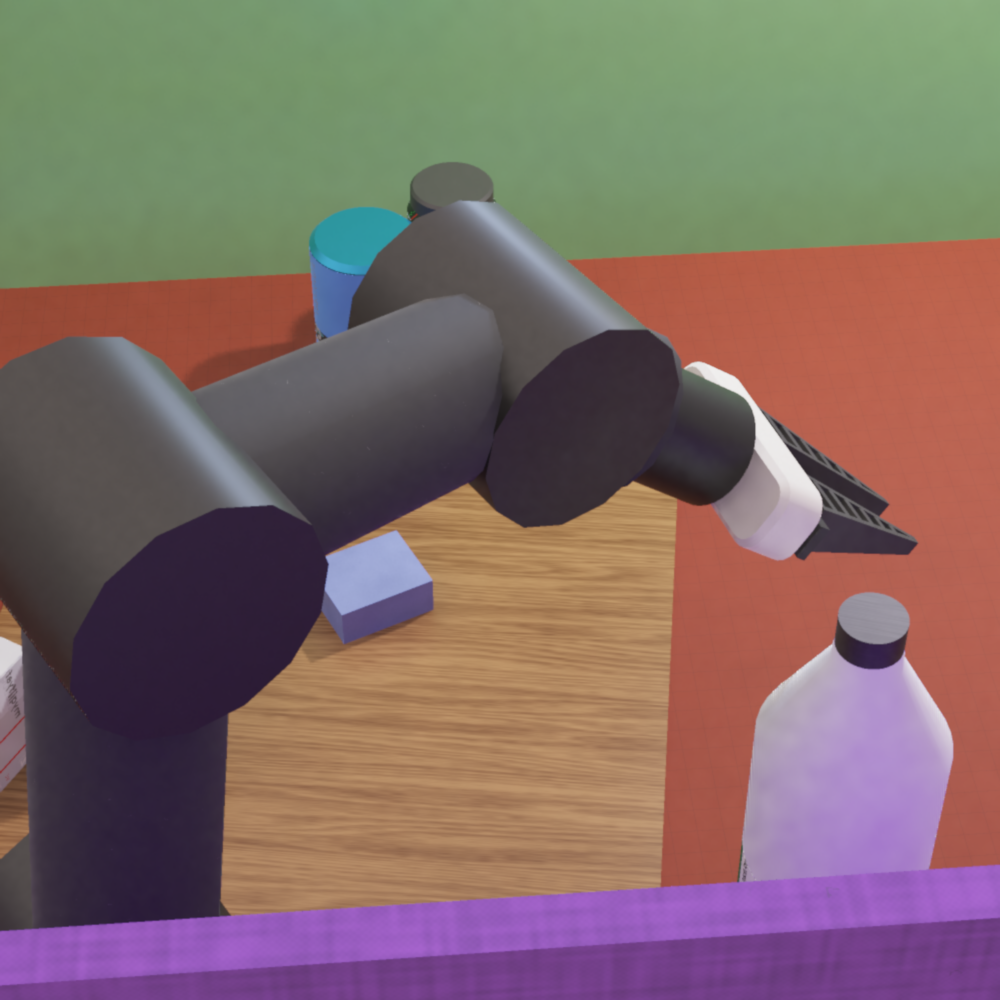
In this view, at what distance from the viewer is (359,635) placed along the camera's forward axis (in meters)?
1.327

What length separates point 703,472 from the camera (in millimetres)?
1019

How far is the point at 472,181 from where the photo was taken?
4.875ft

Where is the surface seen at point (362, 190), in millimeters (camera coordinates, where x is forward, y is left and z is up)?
(1727, 110, 247)

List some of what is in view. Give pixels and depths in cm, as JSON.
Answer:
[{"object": "block", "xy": [375, 587], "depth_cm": 132.5}]

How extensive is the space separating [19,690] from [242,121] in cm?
60.7

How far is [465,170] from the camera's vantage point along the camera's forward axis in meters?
1.495

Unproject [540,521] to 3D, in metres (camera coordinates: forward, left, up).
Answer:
(0.963, -0.018, -0.010)

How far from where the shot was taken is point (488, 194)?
4.843ft

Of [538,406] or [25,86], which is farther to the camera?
[25,86]

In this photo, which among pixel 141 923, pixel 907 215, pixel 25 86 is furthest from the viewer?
pixel 907 215

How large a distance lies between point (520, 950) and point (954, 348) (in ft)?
3.119

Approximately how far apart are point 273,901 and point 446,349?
0.418 m

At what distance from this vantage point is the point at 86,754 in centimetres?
82.1

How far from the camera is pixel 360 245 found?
4.721 feet

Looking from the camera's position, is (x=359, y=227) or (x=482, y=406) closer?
(x=482, y=406)

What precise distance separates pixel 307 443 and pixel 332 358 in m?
0.055

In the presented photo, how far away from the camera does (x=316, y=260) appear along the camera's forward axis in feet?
4.708
